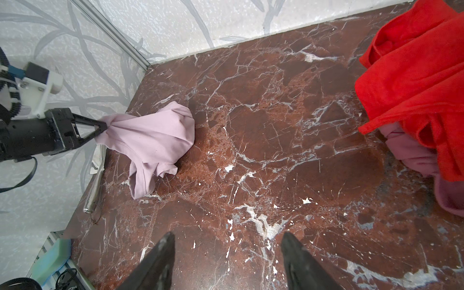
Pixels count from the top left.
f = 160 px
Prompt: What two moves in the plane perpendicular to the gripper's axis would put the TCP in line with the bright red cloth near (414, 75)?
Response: To line the gripper up with the bright red cloth near (414, 75) in its own frame, it should move 221 millimeters to the right and 71 millimeters up.

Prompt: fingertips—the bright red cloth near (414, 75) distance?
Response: Distance from the claw tips to the bright red cloth near (414, 75) is estimated at 271 millimeters.

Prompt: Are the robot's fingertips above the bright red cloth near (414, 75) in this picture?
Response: No.

